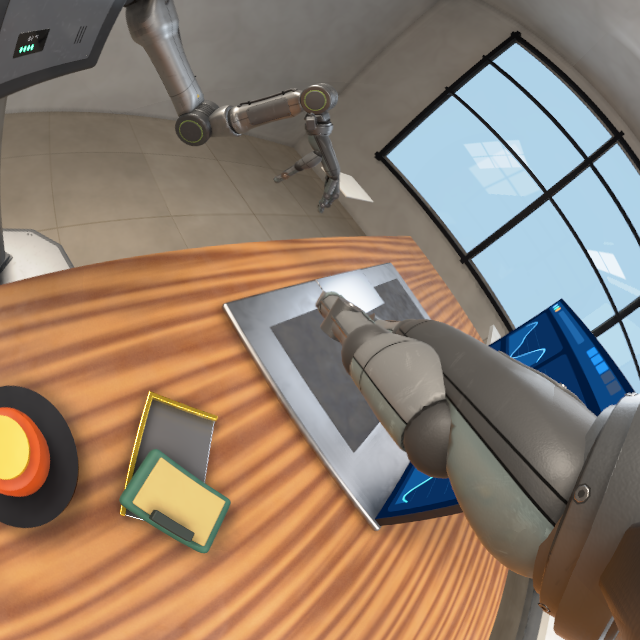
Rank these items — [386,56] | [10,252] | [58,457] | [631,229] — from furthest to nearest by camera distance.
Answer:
[386,56] → [631,229] → [10,252] → [58,457]

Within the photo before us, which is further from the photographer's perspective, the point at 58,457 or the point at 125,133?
the point at 125,133

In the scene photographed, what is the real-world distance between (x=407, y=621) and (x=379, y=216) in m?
3.394

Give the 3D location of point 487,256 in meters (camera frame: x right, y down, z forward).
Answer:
(1.672, -0.634, 2.664)

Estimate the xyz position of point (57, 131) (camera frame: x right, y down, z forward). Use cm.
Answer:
(-179.5, -128.9, 122.0)

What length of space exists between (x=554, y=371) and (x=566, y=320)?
11.08 inches

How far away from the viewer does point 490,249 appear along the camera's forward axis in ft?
8.623

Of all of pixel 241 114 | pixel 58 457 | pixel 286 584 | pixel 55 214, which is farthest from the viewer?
pixel 55 214

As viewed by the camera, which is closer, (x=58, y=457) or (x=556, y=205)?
(x=58, y=457)

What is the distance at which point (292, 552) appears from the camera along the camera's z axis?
0.379m

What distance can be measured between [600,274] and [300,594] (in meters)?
3.313

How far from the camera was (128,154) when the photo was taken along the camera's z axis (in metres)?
1.586

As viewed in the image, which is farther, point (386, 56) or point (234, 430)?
point (386, 56)

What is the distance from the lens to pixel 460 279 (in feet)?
9.526

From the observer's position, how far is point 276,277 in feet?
2.356

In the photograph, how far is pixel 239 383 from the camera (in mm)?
501

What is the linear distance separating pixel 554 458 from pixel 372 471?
1.923 ft

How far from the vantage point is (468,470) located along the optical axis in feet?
0.198

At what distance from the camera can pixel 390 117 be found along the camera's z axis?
2803mm

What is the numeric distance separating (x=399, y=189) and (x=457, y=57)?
5.767 feet

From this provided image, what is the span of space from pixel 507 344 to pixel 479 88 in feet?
9.585

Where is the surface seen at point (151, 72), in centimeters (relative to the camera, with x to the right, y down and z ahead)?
(-133.7, -196.4, 156.6)

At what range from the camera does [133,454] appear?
311mm
